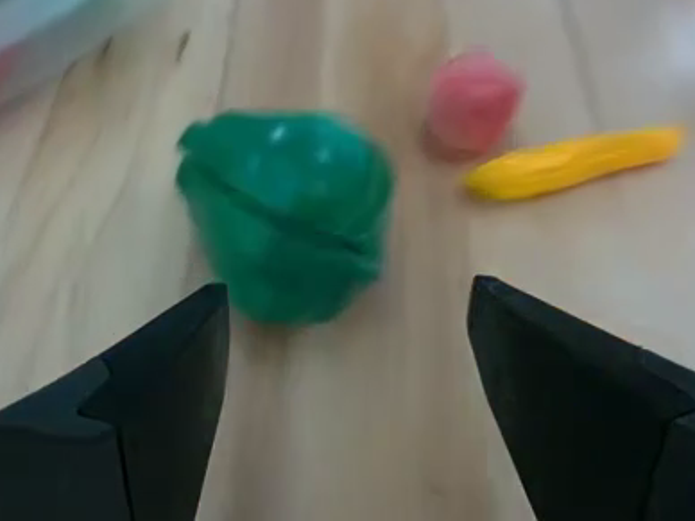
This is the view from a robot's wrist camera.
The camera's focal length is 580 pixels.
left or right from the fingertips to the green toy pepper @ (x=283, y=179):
left
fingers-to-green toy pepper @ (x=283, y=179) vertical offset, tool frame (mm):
up 19
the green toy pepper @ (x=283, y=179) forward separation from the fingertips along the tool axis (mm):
19
